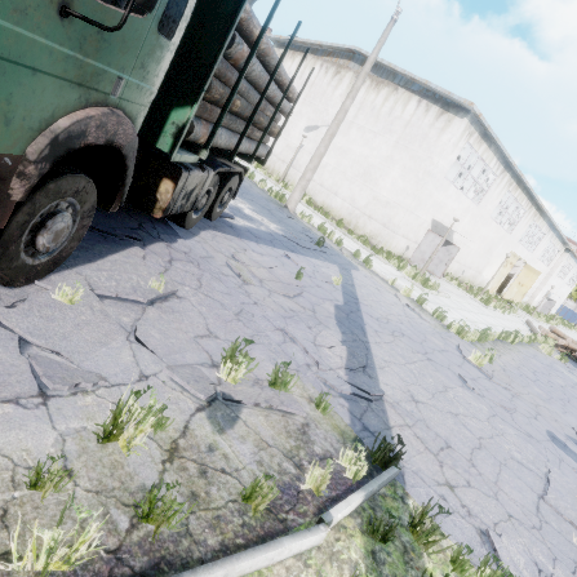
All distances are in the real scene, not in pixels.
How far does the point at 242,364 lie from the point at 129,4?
3289mm

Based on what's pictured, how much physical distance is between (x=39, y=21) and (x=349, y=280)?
986 cm

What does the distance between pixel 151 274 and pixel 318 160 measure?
1268cm

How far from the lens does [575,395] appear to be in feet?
45.6

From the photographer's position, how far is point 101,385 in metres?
3.64

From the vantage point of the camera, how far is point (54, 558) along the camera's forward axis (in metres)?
2.31

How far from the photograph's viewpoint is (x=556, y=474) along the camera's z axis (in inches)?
267

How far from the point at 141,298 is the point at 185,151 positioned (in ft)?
6.73

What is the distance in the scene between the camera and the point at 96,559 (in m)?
2.49

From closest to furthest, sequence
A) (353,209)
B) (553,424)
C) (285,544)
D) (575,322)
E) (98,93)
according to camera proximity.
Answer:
(285,544) → (98,93) → (553,424) → (353,209) → (575,322)

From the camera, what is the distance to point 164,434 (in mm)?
3509

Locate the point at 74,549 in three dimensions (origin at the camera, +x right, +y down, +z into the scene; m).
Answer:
(-1.09, 1.34, 2.32)

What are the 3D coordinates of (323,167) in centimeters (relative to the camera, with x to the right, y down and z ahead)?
(212, -720, 2382)

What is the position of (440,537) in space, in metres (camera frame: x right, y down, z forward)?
(1.49, 2.39, 4.05)

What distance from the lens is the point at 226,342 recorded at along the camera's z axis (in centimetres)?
527

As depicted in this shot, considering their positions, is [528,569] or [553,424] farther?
[553,424]

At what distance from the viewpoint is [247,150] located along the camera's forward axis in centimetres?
824

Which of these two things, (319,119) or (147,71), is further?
(319,119)

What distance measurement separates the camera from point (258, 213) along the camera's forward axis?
44.9 ft

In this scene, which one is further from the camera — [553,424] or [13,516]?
[553,424]

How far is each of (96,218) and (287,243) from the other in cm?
615

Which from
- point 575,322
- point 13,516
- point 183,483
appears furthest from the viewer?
point 575,322

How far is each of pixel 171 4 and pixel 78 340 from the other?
11.1ft
